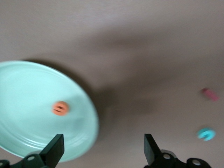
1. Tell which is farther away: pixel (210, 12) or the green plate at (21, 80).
the green plate at (21, 80)
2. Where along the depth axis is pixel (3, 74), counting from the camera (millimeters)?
198 mm
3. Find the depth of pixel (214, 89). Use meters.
0.221 m
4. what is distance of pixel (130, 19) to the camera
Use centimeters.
18.2 cm
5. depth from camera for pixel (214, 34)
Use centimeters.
18.9 cm
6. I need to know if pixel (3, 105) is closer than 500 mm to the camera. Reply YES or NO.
YES
